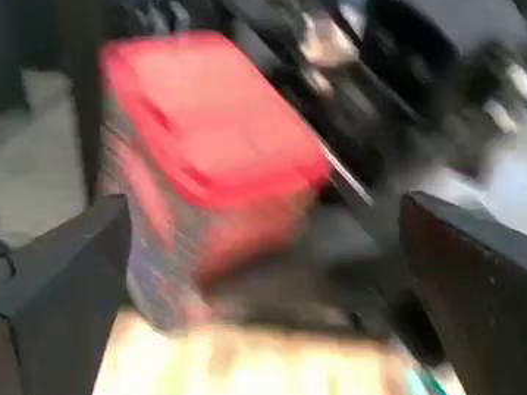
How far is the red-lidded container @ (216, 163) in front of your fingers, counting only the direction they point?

about 0.019m

